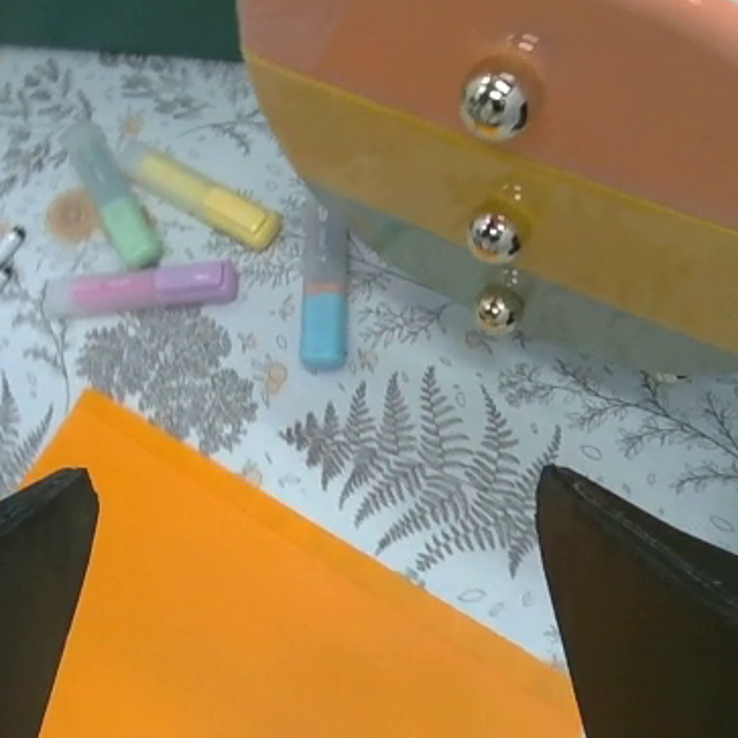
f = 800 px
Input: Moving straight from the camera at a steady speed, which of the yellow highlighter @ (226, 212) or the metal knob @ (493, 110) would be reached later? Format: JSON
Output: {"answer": "the yellow highlighter"}
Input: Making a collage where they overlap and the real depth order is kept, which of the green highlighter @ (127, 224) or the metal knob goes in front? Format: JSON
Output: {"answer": "the metal knob"}
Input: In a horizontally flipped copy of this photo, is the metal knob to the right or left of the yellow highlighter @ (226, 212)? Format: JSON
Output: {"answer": "left"}
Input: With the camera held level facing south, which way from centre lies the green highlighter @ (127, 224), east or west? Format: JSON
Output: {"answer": "east"}
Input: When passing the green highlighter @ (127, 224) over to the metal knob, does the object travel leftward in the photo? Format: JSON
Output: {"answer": "no"}
